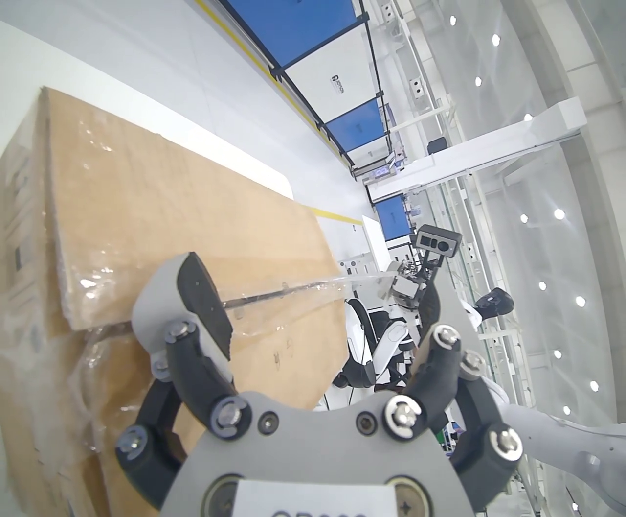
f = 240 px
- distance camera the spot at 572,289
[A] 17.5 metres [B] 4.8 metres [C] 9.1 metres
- [B] 4.8 metres
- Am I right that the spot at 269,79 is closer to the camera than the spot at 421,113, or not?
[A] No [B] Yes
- [B] Yes
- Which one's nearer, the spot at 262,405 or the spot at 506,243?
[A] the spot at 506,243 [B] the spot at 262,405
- [B] the spot at 262,405
